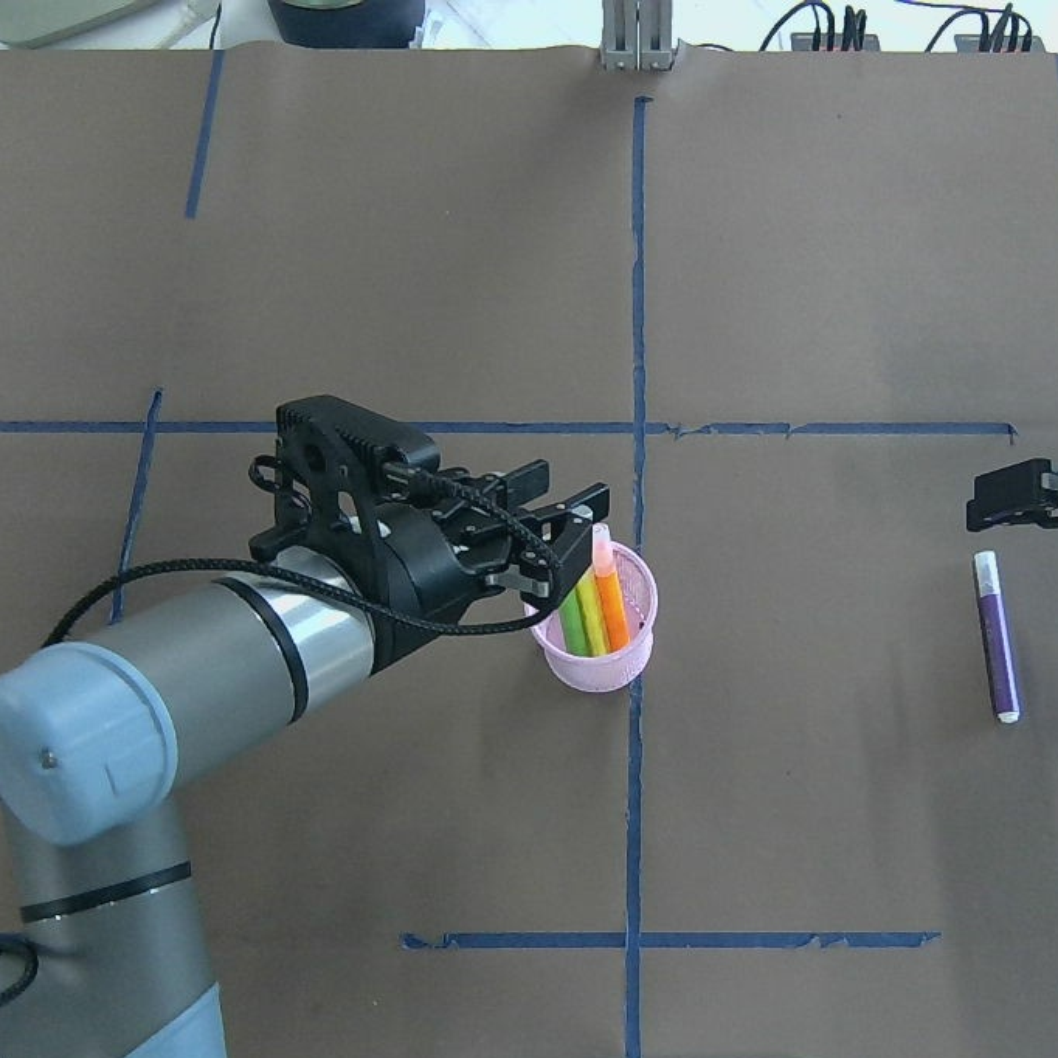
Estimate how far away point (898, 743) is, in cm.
80.7
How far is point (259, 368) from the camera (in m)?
0.915
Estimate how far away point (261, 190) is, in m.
0.975
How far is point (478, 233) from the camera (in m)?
0.969
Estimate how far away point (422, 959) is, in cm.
75.4
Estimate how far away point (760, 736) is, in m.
0.806
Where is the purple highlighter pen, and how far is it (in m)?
(993, 619), 0.833 m
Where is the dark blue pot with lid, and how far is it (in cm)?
(303, 22), 110.9 cm
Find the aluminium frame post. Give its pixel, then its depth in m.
(635, 34), 0.995 m
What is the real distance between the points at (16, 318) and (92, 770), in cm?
68.2
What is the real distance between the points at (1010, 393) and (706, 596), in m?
0.315
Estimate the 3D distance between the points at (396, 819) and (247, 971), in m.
0.138
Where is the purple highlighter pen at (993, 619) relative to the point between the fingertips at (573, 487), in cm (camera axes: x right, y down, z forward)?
30.8, 9.0, 17.3
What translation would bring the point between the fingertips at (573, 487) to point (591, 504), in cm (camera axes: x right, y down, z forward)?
1.3, 1.2, -3.1
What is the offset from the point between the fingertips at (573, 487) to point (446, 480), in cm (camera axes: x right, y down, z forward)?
-7.2, -0.3, -2.6
